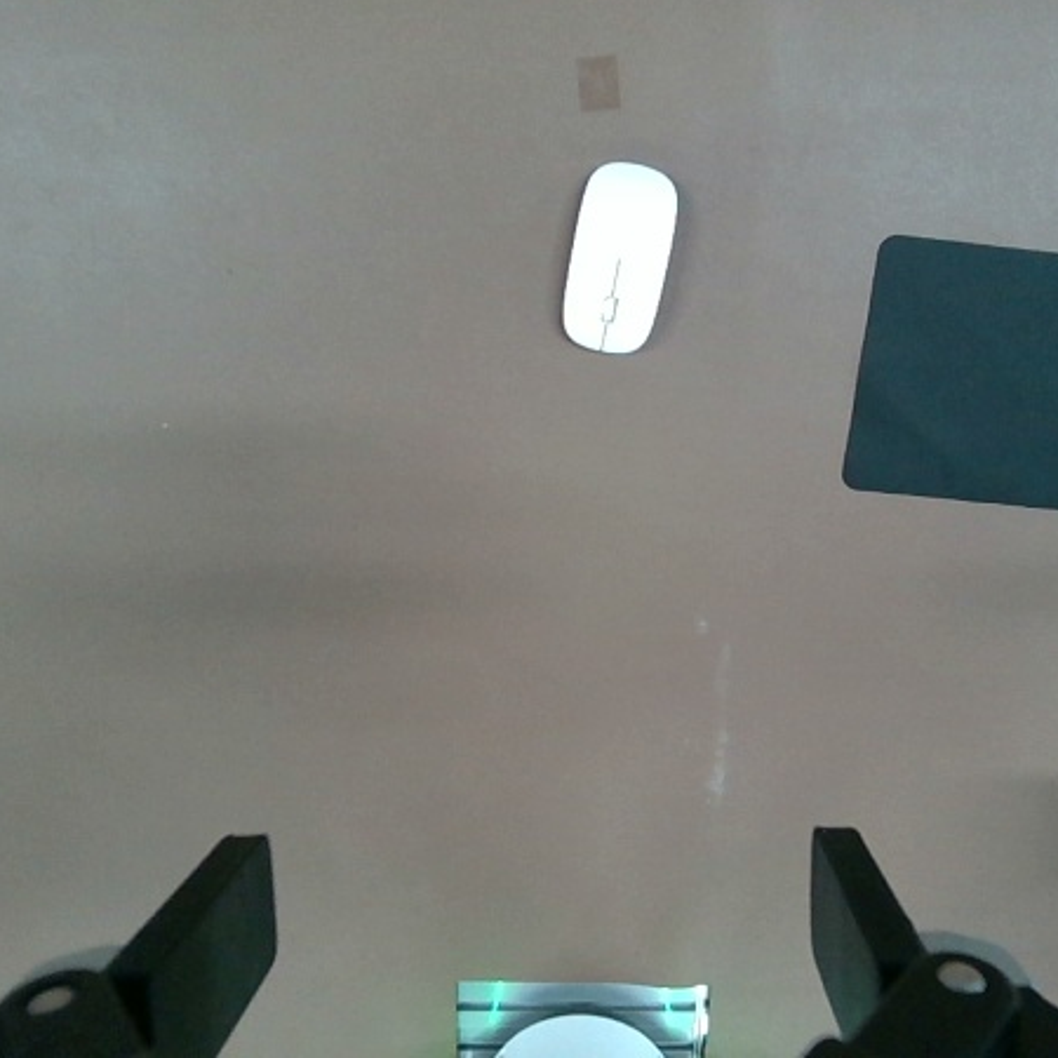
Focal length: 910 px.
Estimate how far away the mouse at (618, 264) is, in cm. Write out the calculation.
Physical span: about 11.4 cm
Edge pixels: (604, 352), (636, 162)
Span in the image = sqrt((636 - 604)^2 + (352 - 162)^2) = 193 px
Distance = focal length * physical span / span in the image = 910 * 11.4 / 193 = 53.8 cm
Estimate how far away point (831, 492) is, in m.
0.60
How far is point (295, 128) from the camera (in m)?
0.54
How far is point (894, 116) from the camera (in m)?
0.55
